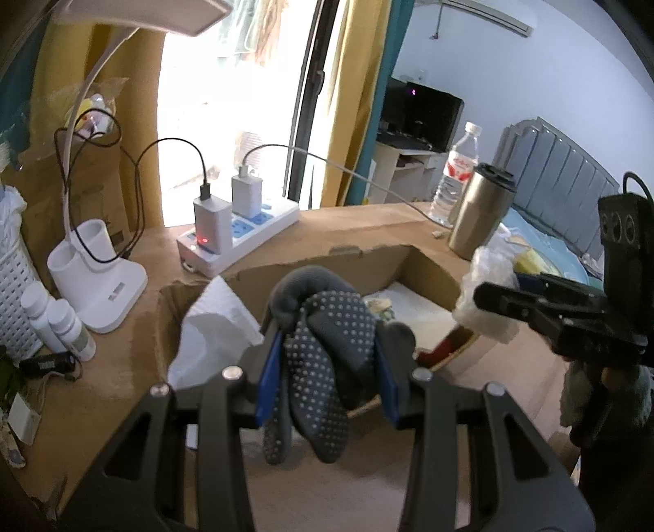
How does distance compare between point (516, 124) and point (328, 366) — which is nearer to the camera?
point (328, 366)

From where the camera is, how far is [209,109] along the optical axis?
126.2 centimetres

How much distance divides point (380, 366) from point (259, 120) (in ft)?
5.664

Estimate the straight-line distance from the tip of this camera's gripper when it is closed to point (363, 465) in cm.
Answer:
12.7

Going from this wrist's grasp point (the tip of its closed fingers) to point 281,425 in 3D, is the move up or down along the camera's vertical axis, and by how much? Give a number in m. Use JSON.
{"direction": "down", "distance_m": 0.028}

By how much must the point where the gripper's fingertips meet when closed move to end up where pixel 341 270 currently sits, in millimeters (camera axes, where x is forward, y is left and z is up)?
(109, -16, 29)

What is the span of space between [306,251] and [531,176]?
2.161 metres

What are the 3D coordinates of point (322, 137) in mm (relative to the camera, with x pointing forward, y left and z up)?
(962, 12, 537)

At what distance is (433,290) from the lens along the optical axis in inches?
10.20

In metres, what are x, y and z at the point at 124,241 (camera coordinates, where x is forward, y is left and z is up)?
(0.271, 0.285, 0.033)

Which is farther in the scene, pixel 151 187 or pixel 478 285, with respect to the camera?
pixel 151 187

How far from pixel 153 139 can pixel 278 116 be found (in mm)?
1361

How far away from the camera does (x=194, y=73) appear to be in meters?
1.036

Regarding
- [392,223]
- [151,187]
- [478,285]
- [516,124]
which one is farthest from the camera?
[516,124]

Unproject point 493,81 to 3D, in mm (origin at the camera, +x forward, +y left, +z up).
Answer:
(1235, -1336, 1451)

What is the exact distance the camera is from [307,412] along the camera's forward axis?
0.277 ft

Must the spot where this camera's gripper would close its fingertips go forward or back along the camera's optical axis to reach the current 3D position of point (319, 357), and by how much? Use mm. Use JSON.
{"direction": "back", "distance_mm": 36}

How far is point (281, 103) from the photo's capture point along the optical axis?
4.440 ft

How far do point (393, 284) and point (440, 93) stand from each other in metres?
1.779

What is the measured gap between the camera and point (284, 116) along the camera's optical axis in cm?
138.9

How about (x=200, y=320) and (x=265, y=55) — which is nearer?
(x=200, y=320)

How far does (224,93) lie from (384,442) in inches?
68.23

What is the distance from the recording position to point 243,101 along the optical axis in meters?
1.281

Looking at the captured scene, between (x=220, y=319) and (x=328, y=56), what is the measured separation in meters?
1.216

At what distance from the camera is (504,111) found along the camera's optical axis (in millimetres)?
1331

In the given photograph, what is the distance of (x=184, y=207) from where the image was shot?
65.77 inches

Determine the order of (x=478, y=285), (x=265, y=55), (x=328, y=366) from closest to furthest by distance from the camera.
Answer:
(x=328, y=366), (x=478, y=285), (x=265, y=55)
